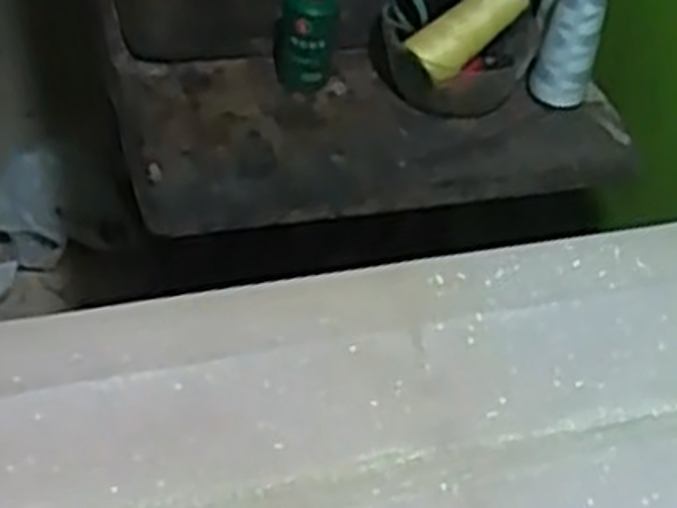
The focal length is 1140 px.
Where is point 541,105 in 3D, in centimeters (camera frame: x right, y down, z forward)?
(15.9, -11.7, 88.8)

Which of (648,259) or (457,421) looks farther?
(648,259)

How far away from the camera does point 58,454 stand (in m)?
0.632

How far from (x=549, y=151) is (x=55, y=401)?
0.410 m

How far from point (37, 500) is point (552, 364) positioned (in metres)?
0.312

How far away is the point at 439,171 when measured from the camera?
2.717ft

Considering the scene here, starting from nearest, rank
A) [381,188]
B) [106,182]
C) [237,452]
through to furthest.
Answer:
[237,452], [381,188], [106,182]

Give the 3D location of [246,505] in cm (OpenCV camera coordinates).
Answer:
(-5.0, 13.8, 62.5)

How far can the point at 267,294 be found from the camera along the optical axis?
713 millimetres

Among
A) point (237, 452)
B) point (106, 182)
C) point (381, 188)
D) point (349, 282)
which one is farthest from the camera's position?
point (106, 182)

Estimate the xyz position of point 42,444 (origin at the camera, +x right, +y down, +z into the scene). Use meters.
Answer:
(-0.162, 0.105, 0.635)

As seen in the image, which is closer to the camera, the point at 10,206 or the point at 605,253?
the point at 605,253

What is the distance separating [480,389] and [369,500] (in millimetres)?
102

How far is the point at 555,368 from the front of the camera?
70.0 cm

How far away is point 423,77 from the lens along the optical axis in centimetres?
84.7

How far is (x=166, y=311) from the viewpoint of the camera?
0.700m

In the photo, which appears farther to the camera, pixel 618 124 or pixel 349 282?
pixel 618 124

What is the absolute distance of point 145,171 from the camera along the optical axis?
0.797m

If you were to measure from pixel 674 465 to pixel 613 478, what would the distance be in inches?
1.54

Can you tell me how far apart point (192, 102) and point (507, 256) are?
269 mm

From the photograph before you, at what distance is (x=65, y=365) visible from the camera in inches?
26.16

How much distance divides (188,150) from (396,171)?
150 mm

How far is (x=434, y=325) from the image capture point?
710 millimetres
